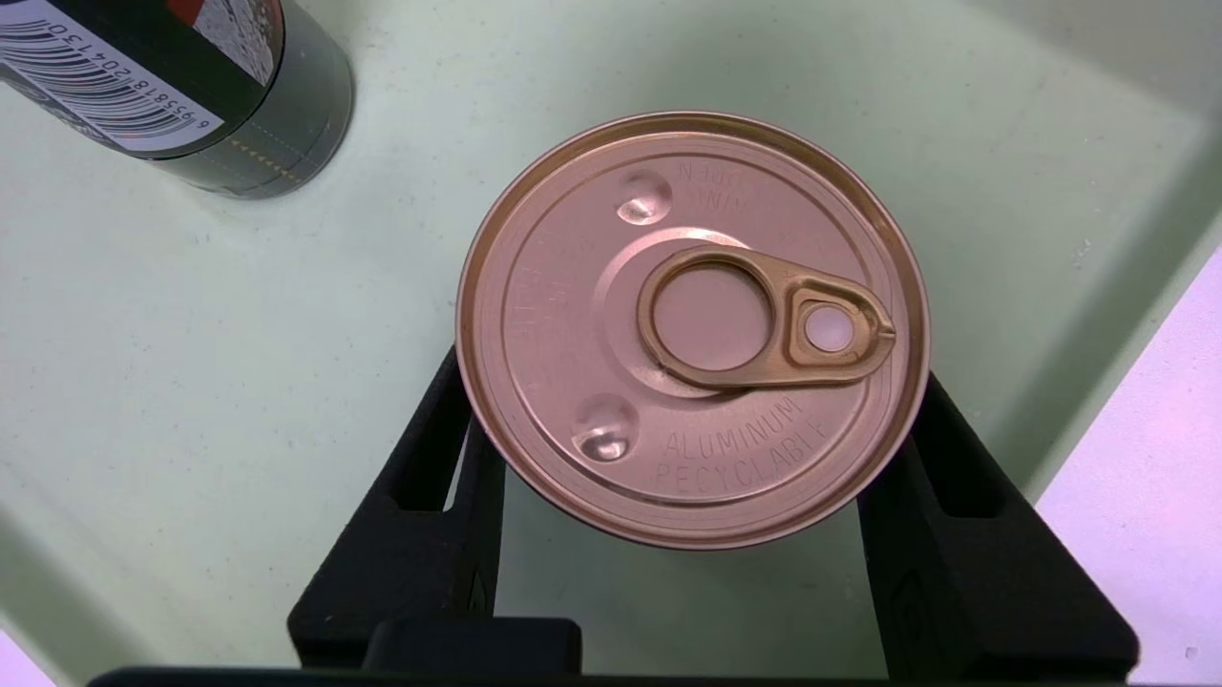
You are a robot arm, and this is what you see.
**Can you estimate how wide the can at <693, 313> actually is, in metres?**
Somewhere near 0.07 metres.

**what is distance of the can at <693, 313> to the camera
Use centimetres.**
Maybe 8 centimetres.

